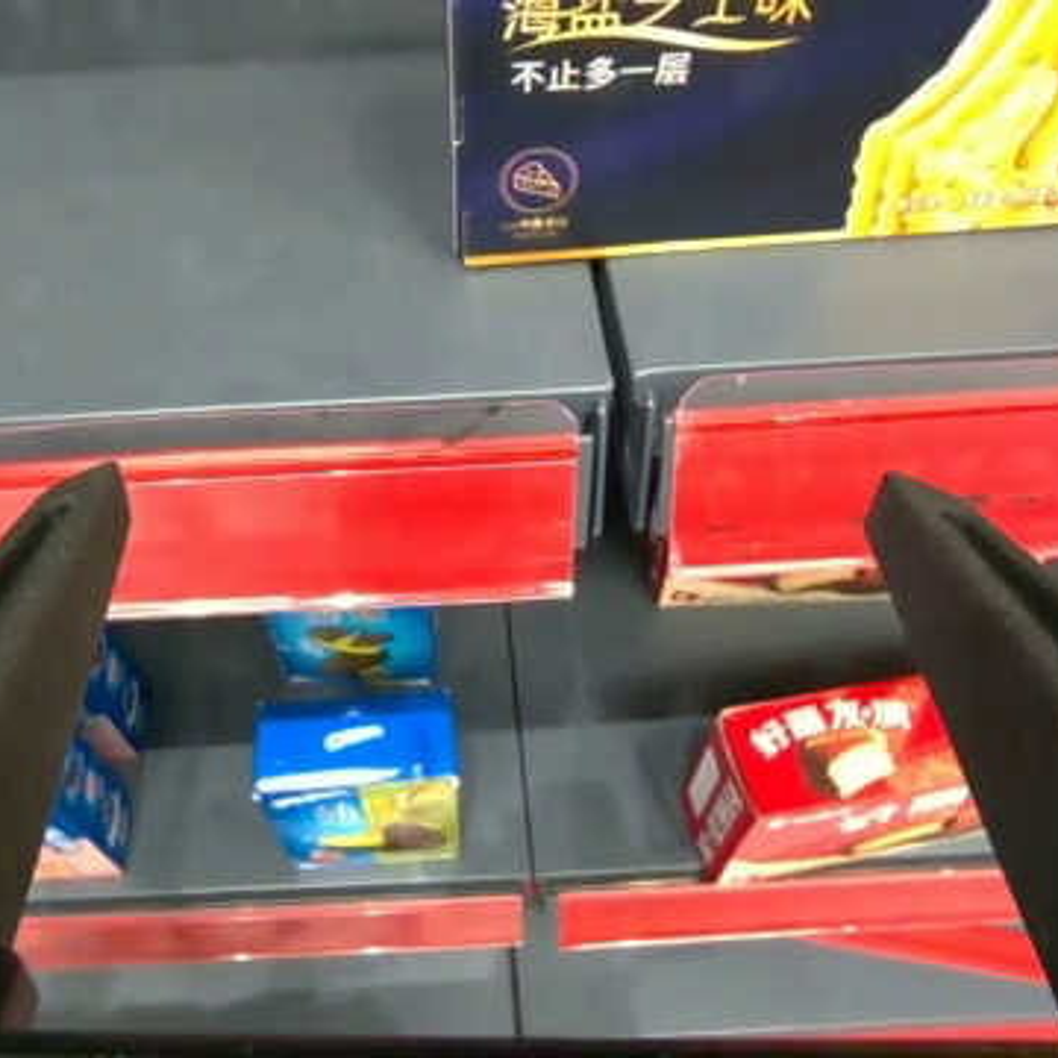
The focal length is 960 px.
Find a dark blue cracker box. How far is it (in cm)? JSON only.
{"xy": [354, 753], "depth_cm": 45.3}
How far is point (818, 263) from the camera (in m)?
0.22
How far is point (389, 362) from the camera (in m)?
0.21
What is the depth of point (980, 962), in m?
0.58
